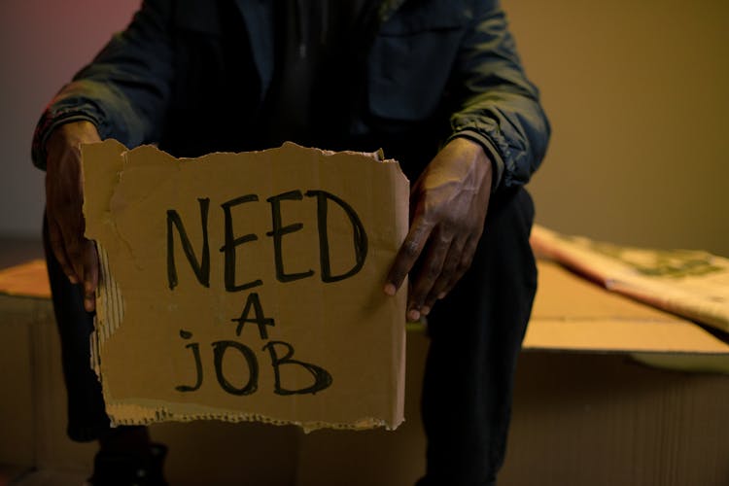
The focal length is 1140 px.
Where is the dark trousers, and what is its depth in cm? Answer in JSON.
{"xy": [452, 352], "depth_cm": 118.5}
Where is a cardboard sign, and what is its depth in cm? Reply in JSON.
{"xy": [248, 286], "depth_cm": 100.0}
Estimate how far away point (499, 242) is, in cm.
115.8
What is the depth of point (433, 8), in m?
1.269
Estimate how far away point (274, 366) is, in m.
1.019
